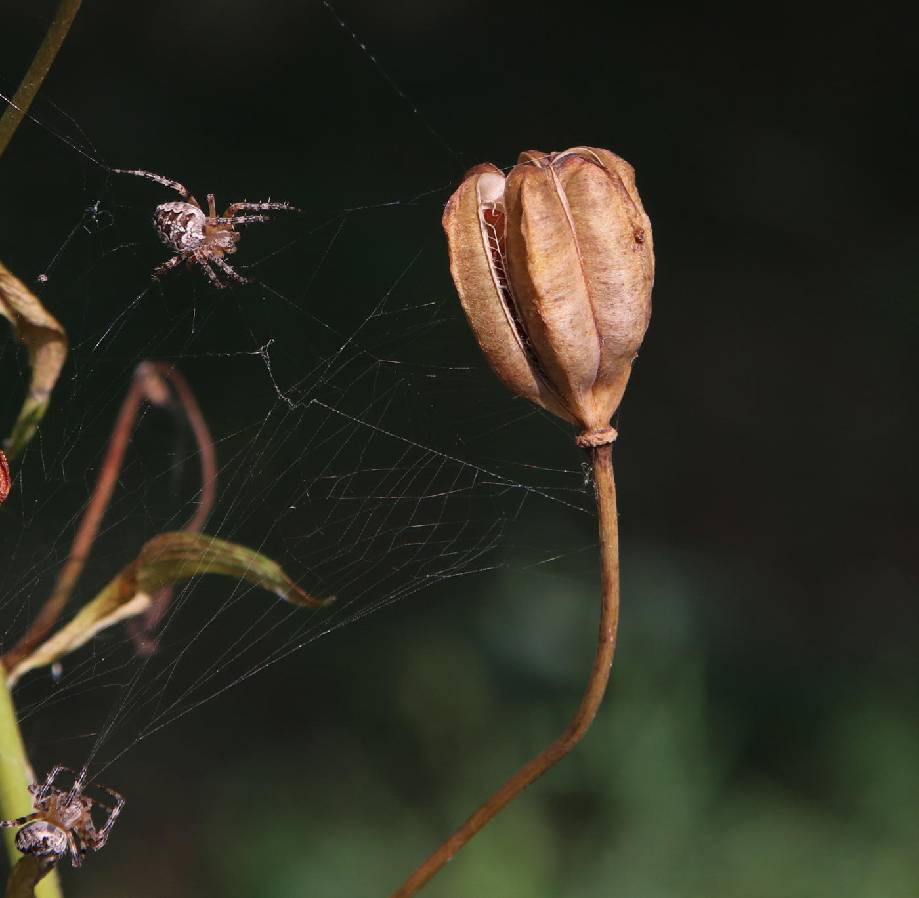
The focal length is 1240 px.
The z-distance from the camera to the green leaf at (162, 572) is 11.3 cm.
